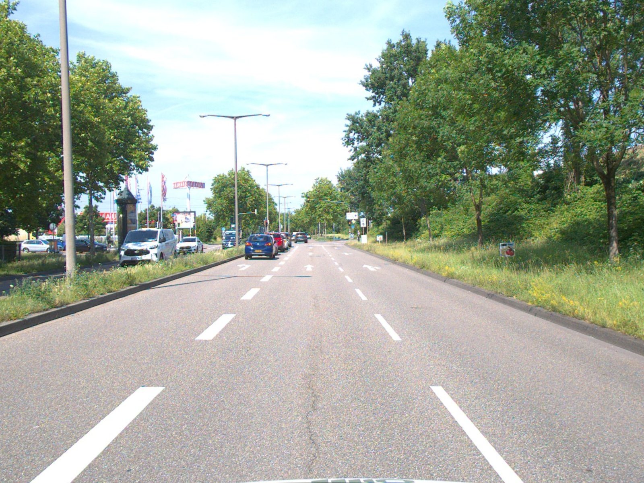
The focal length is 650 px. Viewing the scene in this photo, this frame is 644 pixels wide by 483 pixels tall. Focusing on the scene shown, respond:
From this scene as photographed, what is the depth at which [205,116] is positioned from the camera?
49.0 metres

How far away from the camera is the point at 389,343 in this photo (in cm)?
944

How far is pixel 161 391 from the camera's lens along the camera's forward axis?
6.48 m

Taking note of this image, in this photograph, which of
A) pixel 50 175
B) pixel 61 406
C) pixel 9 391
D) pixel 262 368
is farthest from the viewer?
pixel 50 175

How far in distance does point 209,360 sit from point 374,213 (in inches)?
2513

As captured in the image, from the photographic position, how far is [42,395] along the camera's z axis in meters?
6.24

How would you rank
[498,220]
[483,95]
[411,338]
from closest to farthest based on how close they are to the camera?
1. [411,338]
2. [483,95]
3. [498,220]

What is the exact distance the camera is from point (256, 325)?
11.3 meters

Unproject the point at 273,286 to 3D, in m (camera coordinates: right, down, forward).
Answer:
(-1.45, 1.29, 19.46)

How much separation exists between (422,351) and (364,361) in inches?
43.2

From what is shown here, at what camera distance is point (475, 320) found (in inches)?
466

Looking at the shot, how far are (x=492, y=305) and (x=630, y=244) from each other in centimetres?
989

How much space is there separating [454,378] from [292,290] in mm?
11386

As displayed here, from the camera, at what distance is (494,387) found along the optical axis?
671 cm

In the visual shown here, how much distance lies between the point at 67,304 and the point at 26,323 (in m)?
2.18

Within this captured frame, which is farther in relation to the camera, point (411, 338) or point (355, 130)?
point (355, 130)

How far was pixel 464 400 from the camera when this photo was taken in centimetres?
624

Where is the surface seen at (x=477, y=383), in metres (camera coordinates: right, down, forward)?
(1.64, 1.43, 6.85)

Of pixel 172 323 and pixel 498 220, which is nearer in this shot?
pixel 172 323

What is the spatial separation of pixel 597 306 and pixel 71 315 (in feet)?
31.4

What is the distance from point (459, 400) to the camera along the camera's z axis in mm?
6143

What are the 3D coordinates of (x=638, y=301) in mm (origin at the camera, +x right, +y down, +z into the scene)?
(4629, 837, 9476)

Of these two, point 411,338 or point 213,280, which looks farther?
point 213,280
